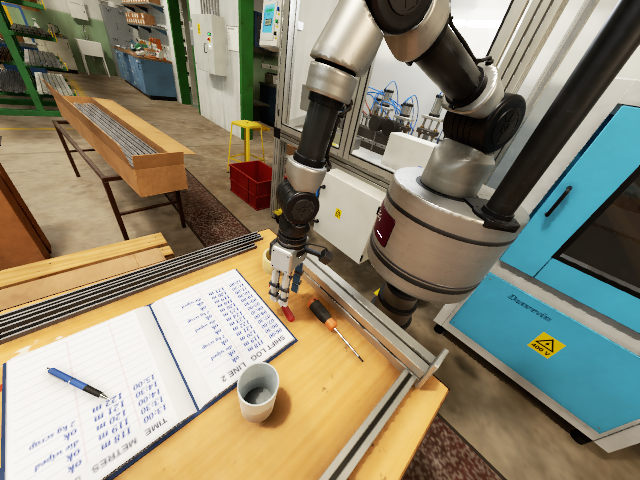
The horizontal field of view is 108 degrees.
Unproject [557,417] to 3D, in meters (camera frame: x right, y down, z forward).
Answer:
(1.320, 0.987, 1.306)

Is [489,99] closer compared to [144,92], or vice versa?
[489,99]

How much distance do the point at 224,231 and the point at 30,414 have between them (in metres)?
1.839

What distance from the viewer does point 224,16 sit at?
3829 millimetres

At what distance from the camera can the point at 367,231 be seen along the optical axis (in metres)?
1.426

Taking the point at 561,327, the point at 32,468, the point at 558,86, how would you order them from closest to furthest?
1. the point at 32,468
2. the point at 561,327
3. the point at 558,86

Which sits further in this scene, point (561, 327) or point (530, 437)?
point (530, 437)

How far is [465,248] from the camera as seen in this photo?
528 millimetres

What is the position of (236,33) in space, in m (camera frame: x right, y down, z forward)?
(-1.322, -3.270, 3.721)

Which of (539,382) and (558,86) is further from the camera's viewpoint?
(558,86)

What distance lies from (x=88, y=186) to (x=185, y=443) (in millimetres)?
2993

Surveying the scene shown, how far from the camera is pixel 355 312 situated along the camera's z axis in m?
0.605

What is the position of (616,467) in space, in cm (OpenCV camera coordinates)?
(146.3, 112.2, 115.9)

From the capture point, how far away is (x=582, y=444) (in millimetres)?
1208

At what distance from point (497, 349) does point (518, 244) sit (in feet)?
2.104

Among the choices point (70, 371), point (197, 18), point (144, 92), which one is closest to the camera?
point (70, 371)

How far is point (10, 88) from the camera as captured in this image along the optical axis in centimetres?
340.7

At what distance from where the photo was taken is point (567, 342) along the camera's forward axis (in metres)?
1.094

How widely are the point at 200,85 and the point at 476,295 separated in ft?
21.048

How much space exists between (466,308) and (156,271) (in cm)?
154.5

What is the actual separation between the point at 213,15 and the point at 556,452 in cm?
601.4

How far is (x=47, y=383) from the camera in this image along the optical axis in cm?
41.4

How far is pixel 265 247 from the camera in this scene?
0.836 meters
